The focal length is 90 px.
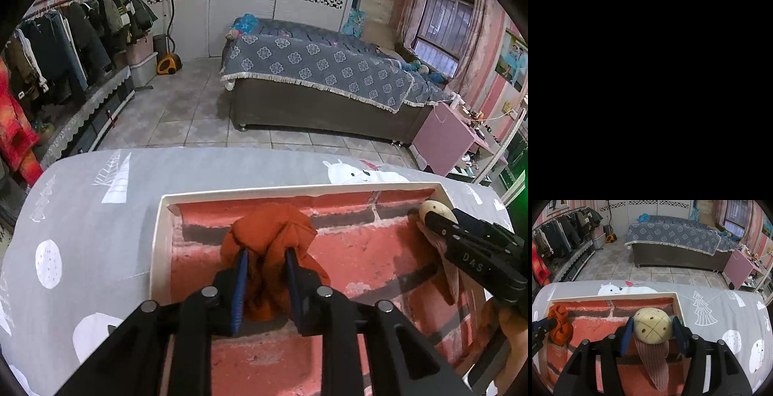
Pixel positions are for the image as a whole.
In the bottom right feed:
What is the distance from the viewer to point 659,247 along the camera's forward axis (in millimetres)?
1119

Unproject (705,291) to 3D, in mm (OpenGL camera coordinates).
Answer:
(125, 11, -195)

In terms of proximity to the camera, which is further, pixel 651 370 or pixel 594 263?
pixel 594 263

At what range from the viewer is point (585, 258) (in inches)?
61.56

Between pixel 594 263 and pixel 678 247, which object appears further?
pixel 594 263

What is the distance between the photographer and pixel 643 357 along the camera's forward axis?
0.102 m

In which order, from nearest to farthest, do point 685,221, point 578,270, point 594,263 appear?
point 578,270 < point 594,263 < point 685,221

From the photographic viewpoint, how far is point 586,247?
148.9 centimetres

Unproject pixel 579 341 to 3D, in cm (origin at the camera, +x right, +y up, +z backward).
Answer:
(-14.0, -8.7, -12.0)

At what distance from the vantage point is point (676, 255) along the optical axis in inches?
47.89

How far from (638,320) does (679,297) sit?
0.342ft

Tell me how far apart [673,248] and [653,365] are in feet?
4.242

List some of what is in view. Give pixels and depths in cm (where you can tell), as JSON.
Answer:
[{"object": "pink cabinet", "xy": [740, 268]}, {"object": "clothes rack", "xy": [562, 235]}, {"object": "grey cloth", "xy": [720, 308], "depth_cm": 16.4}, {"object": "bed", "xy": [675, 237], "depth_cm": 99.3}, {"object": "scrunchie", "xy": [560, 325]}, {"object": "cream round bun-shaped hair accessory", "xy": [652, 326], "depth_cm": 10.6}]

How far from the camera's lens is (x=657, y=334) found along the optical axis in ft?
0.339

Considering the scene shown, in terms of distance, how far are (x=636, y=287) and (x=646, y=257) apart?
120.4 cm

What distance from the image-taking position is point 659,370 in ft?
0.302

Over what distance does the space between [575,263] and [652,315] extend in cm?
196.6

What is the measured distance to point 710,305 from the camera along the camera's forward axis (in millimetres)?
171
